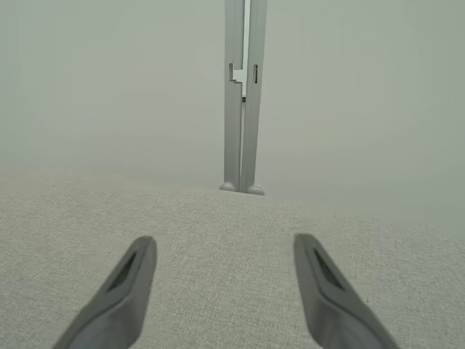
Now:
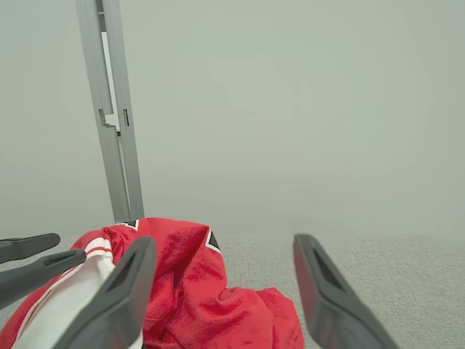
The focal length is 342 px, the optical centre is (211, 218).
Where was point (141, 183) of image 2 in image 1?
[257, 146]
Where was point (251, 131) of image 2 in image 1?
[391, 103]
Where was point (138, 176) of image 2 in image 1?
[256, 139]
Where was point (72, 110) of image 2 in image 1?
[202, 64]
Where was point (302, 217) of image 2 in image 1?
[430, 207]
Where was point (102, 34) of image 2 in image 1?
out of view
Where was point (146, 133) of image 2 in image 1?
[272, 95]
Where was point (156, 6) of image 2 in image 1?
out of view
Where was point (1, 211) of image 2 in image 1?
[121, 158]
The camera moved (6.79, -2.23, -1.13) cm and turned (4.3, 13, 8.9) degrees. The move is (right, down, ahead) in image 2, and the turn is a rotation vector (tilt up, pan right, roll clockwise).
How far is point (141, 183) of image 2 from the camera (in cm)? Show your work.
In image 1: (257, 146)
Lens distortion: small
Without the rotation = (257, 146) rotated by (-4.3, -13, -8.9) degrees = (170, 172)
Disparity in x = 170 - 141 = 29 px
Pixels from centre = 170 - 211 = -41 px
Depth = (focal length * move right - pixels from centre * move ahead) / disparity = (342 * 6.79 - (-41) * (-1.13)) / 29 = (2322.18 - 46.33) / 29 = 2275.85 / 29 = 78.5 cm
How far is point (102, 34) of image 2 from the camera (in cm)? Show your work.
In image 1: out of view, so can't triangulate
Estimated depth ≈ 65.6 cm
